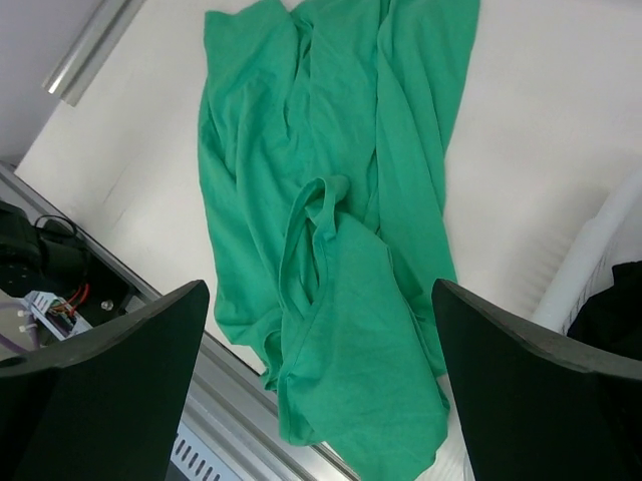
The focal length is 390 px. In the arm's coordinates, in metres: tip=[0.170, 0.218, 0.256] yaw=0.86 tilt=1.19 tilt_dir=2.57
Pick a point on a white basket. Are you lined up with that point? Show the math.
White basket: pixel (607, 243)
Spot straight below the gripper: (393, 328)
Error right in the picture ≈ 0.147 m
Error up in the picture ≈ 0.047 m
Picture right, in the arm's axes = (cos(yaw), sin(yaw)) = (cos(0.86), sin(0.86)) = (0.652, 0.758)
Picture up, in the arm's axes = (-sin(yaw), cos(yaw)) = (-0.758, 0.652)
Move = error right · picture right + error up · picture up = 0.147 · (0.652, 0.758) + 0.047 · (-0.758, 0.652) = (0.060, 0.142) m
Target = tip + move = (0.170, 0.218) + (0.060, 0.142) = (0.230, 0.360) m
Length of the move = √(0.060² + 0.142²) = 0.154 m
Lined up (within 0.02 m)? 0.154 ≥ 0.02, so no
